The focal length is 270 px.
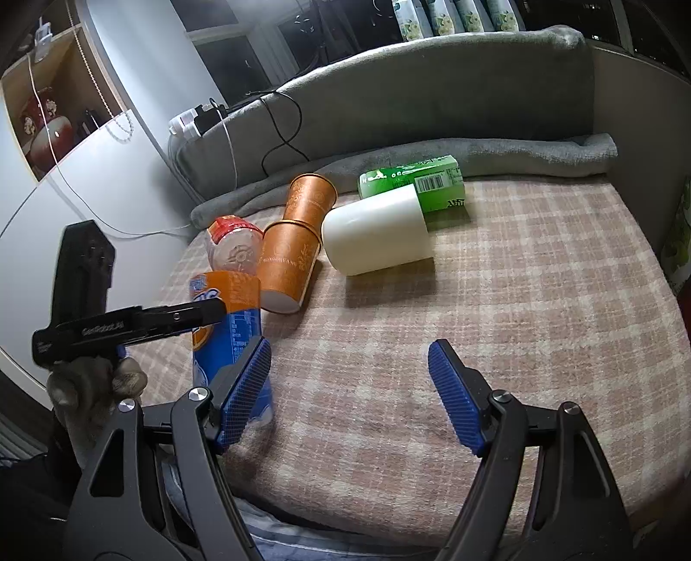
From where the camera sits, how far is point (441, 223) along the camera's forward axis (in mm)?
284

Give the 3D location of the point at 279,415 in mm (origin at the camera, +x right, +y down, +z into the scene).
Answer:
(-60, 123, 204)

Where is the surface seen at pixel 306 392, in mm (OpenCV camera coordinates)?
(-35, 101, 212)

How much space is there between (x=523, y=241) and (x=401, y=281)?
0.443ft

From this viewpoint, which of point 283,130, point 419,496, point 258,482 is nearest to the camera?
point 419,496

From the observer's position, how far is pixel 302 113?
0.291 meters

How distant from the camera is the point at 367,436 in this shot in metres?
0.169

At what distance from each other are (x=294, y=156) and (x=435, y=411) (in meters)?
0.363

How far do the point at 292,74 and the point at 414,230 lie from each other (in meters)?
1.004

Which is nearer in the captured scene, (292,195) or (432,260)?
(432,260)

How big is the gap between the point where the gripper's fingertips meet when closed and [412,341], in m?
0.097

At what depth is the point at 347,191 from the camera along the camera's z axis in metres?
0.376

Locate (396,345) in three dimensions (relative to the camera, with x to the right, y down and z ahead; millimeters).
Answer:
(41, 58, 212)

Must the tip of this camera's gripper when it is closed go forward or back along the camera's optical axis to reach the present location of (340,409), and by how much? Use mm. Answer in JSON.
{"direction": "forward", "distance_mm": 63}

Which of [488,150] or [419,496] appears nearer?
[419,496]

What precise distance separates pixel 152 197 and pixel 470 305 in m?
0.585

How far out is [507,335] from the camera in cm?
17.7

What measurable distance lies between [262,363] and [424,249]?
175mm

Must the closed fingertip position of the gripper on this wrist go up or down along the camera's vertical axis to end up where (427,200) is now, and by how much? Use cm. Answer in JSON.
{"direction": "up", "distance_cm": 11.9}

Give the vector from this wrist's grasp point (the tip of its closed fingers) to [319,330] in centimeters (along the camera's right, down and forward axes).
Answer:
(-2.8, 1.7, 12.3)

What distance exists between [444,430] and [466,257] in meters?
0.161

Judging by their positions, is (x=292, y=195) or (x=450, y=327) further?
(x=292, y=195)

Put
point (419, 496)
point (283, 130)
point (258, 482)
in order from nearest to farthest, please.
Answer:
1. point (419, 496)
2. point (258, 482)
3. point (283, 130)

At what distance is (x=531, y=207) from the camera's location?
24.6cm

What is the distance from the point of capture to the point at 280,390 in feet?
0.728

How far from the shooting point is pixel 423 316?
0.724ft

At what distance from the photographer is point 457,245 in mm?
256
